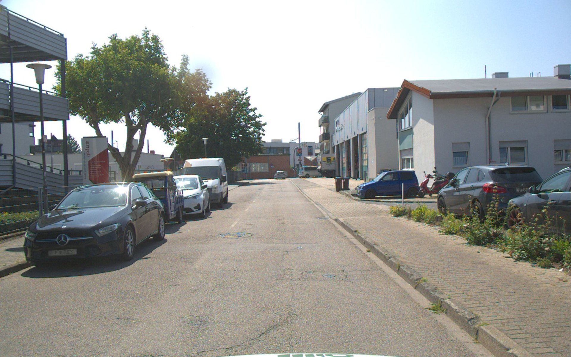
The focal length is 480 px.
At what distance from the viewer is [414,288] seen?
21.1 ft

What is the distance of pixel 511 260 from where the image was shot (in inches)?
287

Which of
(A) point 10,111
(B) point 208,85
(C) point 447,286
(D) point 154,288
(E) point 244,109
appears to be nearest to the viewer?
(C) point 447,286

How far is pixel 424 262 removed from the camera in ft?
24.5

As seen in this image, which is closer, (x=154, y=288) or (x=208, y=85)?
(x=154, y=288)

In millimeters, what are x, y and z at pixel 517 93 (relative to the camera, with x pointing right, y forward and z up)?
(12400, 26245, 4266)

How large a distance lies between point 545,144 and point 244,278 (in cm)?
2557

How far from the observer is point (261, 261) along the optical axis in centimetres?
849

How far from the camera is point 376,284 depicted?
671cm

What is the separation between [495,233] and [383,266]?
2849 millimetres

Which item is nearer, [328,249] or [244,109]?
[328,249]

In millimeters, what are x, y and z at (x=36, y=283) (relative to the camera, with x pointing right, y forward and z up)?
(-3901, 7373, -1585)

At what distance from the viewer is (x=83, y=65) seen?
92.4 feet

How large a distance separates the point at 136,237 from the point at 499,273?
6705 mm

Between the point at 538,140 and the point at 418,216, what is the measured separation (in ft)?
57.5

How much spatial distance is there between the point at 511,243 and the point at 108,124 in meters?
29.9

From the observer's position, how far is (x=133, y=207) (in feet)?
31.7

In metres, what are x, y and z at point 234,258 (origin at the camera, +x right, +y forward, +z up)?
(-1.03, 8.90, -1.46)

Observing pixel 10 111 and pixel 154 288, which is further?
pixel 10 111

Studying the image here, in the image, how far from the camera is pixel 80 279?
729cm

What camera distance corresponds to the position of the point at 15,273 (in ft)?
27.0

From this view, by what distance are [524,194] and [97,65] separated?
78.5 ft

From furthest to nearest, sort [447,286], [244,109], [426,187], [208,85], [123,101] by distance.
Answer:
1. [244,109]
2. [208,85]
3. [123,101]
4. [426,187]
5. [447,286]
